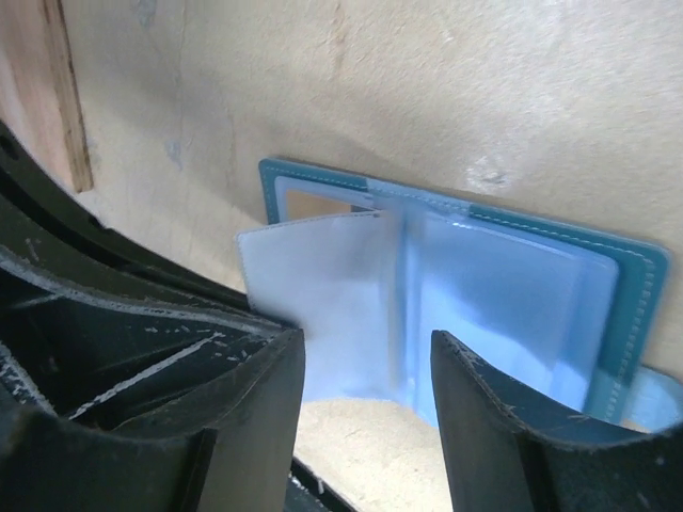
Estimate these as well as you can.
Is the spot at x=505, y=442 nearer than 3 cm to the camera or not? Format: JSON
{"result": false}
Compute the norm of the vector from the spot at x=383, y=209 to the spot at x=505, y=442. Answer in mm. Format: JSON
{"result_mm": 107}
